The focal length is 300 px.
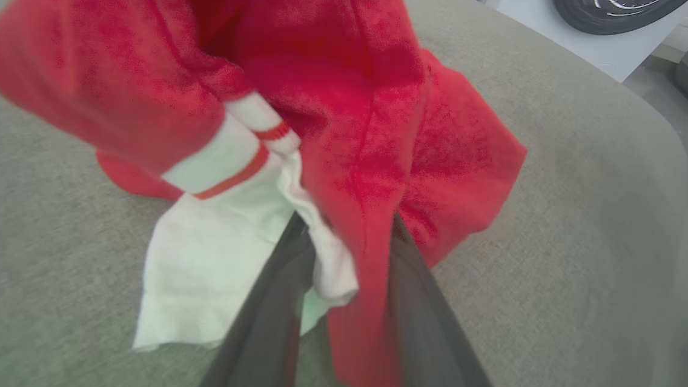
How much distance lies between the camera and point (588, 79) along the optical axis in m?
0.340

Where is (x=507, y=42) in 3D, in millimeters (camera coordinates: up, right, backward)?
(191, 206, -349)

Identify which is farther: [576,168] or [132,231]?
[576,168]

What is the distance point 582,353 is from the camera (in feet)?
0.488

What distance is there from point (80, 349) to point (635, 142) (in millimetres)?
447

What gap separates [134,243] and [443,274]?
0.472ft

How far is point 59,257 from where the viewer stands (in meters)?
0.123

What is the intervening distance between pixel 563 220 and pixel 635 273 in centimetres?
6.0

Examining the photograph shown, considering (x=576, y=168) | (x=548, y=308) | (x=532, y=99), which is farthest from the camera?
(x=532, y=99)

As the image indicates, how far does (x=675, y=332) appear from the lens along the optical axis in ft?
0.559

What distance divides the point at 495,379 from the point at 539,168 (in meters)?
0.154

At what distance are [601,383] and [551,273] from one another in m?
0.057

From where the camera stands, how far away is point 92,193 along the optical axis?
0.140 meters

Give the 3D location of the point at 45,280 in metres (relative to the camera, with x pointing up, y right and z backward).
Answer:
(-0.034, -0.117, -0.117)

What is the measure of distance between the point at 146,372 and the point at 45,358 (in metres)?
0.035

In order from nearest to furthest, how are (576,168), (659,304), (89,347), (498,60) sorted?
(89,347), (659,304), (576,168), (498,60)

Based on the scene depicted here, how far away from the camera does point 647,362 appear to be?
154 mm

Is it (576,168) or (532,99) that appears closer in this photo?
(576,168)

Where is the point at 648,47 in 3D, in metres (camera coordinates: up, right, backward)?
(0.449, 0.940, -0.800)

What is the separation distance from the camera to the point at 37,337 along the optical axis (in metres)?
0.107

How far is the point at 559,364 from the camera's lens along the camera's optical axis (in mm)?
143

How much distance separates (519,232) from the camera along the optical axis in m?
0.178

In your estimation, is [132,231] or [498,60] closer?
[132,231]
